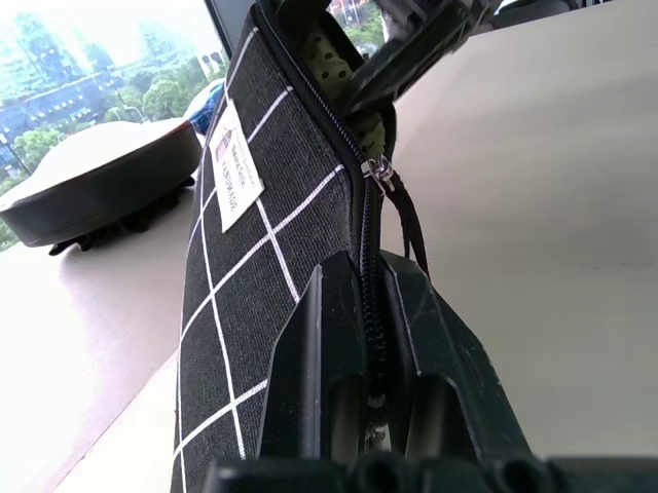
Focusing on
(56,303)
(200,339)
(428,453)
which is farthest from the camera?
(56,303)

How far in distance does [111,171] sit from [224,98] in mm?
211

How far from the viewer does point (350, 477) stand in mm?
47

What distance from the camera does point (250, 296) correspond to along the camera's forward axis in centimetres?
13.0

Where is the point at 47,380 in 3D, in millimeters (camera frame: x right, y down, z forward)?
(-167, 78, 240)

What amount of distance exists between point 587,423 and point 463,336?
0.318 feet

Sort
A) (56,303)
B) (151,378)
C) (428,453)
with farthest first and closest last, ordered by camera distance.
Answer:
(56,303) > (151,378) > (428,453)

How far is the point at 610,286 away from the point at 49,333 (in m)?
0.338

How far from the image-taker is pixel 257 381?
11.5 cm

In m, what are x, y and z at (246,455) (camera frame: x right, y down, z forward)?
(-0.022, 0.056, 0.109)

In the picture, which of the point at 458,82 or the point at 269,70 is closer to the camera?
the point at 269,70

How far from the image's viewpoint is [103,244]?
38.6cm

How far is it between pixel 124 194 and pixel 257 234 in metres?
0.265

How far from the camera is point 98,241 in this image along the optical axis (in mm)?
386

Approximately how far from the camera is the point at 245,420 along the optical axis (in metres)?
0.114

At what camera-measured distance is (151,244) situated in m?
0.352

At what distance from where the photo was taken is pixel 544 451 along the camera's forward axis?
0.127m

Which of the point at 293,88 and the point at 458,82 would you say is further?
the point at 458,82

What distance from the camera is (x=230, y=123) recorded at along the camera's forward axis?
0.552 ft

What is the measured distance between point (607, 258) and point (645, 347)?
0.049m

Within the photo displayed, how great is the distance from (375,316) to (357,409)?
0.019 meters

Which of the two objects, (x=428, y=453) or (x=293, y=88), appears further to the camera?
(x=293, y=88)

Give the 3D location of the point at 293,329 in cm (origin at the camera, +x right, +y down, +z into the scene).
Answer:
(-0.6, 1.3, 6.9)
